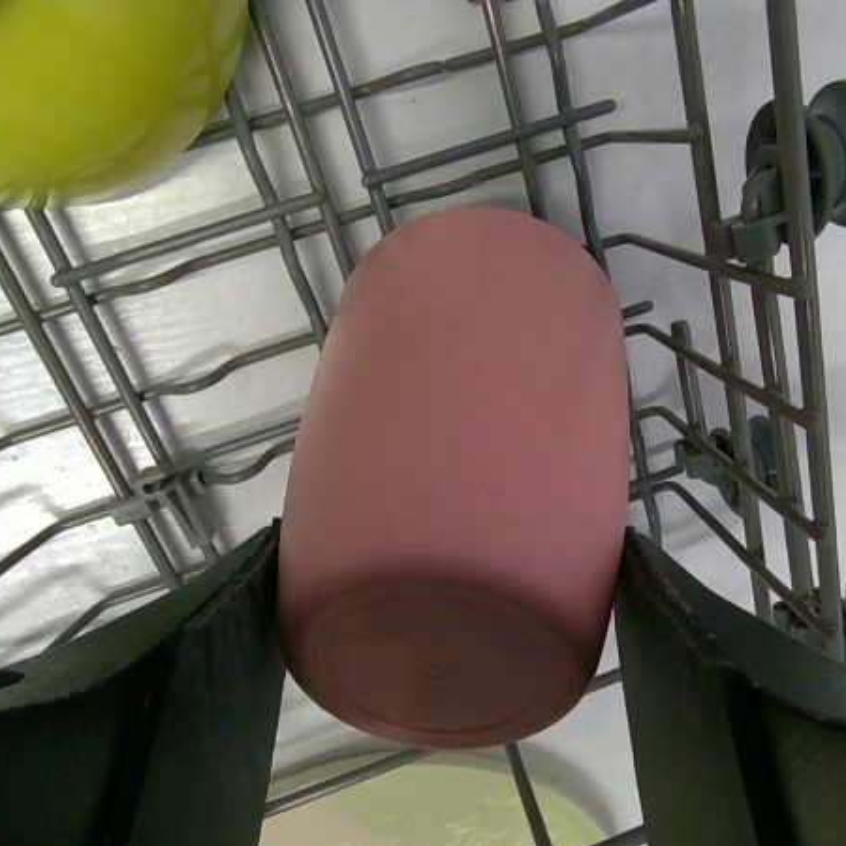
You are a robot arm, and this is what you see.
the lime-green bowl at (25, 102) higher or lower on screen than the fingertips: higher
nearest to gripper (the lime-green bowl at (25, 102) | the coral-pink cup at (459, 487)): coral-pink cup
